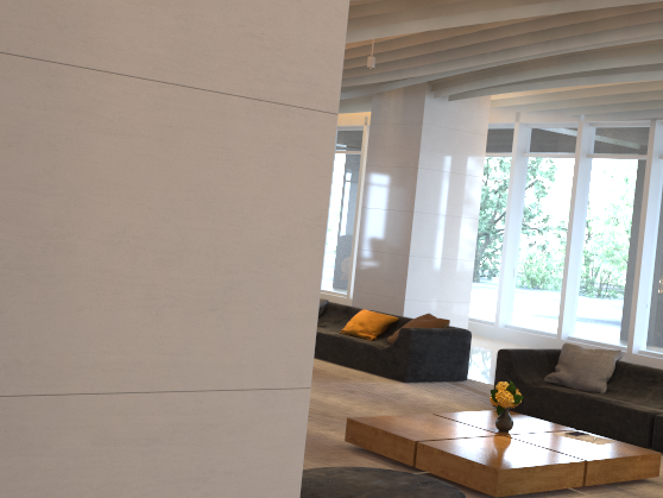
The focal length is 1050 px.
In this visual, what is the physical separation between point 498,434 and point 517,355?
7.86 ft

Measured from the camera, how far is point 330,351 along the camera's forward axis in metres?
12.2

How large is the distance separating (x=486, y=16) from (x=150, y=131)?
7427mm

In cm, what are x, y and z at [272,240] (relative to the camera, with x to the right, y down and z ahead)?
(-13, -2, 234)

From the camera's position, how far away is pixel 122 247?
2.15 metres

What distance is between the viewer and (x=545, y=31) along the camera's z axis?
1006 centimetres

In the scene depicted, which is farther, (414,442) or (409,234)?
(409,234)

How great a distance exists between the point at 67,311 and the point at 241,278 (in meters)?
0.38

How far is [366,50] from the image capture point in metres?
13.3

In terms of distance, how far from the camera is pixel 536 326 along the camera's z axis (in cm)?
1633

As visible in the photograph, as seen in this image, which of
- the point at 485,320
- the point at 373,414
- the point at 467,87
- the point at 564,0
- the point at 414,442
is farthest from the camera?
the point at 485,320

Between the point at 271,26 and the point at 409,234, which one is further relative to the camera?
the point at 409,234

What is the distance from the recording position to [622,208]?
49.4 feet

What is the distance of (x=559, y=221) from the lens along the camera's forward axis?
52.8 feet

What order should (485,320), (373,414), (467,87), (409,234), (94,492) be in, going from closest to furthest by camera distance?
(94,492), (373,414), (467,87), (409,234), (485,320)

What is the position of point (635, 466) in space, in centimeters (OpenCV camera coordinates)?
(209, 151, 709)

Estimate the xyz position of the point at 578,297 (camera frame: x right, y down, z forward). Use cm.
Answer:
(373, 74, 1565)

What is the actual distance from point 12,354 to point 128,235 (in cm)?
31

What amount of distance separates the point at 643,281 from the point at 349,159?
7.81 metres

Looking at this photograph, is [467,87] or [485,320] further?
[485,320]

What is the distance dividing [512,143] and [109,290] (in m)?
15.4

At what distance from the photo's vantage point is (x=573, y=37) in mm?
9796

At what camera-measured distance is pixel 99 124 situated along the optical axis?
2099 mm
